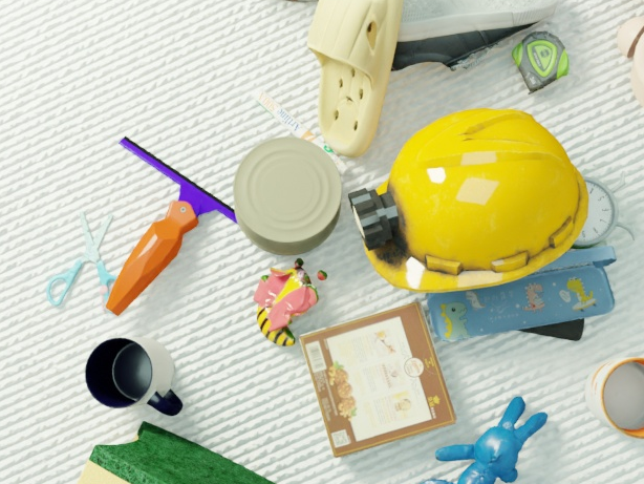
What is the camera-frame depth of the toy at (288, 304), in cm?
112.0
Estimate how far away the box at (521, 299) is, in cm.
106.9
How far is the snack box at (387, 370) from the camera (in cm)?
109.7
